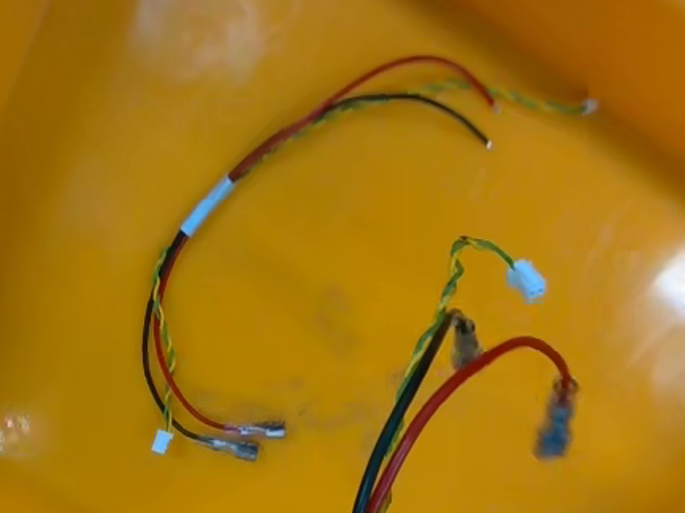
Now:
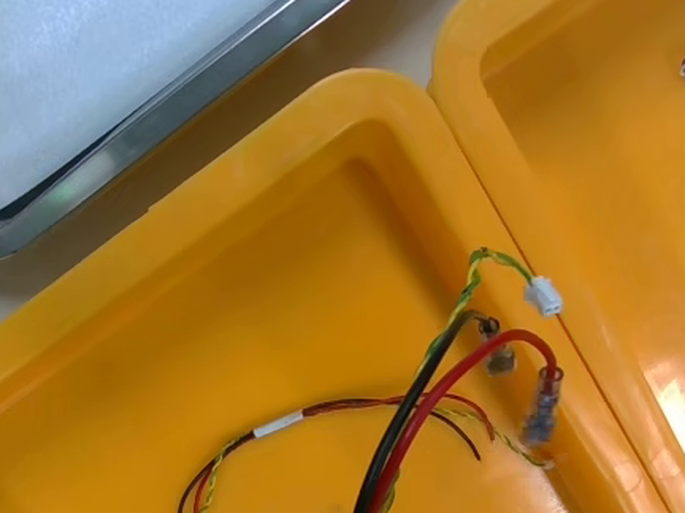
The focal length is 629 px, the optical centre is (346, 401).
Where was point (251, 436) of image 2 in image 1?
[181, 237]
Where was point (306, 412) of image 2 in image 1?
[235, 174]
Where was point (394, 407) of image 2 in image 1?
[342, 116]
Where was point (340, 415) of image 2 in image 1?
[279, 159]
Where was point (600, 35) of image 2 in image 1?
out of view
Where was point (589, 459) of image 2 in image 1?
out of view
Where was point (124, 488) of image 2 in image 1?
[73, 368]
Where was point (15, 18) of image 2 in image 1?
out of view
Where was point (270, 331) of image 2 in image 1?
[144, 84]
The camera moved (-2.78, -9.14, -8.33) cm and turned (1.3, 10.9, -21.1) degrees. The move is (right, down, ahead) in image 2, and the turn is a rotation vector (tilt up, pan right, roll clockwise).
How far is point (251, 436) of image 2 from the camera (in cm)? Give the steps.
Same point in image 1: (181, 237)
Lens distortion: small
Corrected for the turn = (181, 237) rotated by (-1.3, -10.9, 21.1) degrees = (123, 169)
Disparity in y = 169 - 436 = -267 px
Pixels from centre = 169 - 401 = -232 px
Depth = (focal length × move down - pixels from centre × move ahead) / disparity = (629 × (-9.14) - (-232) × (-8.33)) / (-267) = (-5749.06 - 1932.56) / (-267) = -7681.62 / (-267) = 28.8 cm
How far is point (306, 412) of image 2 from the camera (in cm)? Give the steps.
Same point in image 1: (235, 174)
Lens distortion: small
Corrected for the turn = (235, 174) rotated by (-1.3, -10.9, 21.1) degrees = (202, 134)
Disparity in y = 134 - 412 = -278 px
Pixels from centre = 134 - 401 = -267 px
Depth = (focal length × move down - pixels from centre × move ahead) / disparity = (629 × (-9.14) - (-267) × (-8.33)) / (-278) = (-5749.06 - 2224.11) / (-278) = -7973.17 / (-278) = 28.7 cm
